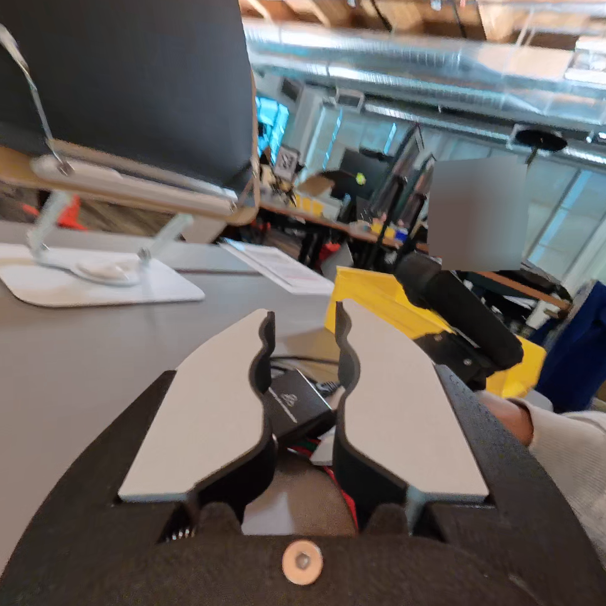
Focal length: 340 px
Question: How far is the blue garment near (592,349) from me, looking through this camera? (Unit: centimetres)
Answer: Approximately 174.7 cm

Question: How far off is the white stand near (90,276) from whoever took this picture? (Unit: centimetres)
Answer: Approximately 43.1 cm

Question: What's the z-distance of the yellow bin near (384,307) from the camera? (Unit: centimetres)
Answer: Approximately 47.6 cm

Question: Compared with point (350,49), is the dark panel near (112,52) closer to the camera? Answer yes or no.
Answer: Yes

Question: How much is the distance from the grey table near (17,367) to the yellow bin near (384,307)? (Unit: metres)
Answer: Approximately 0.404 m

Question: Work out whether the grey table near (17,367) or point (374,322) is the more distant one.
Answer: The grey table near (17,367)

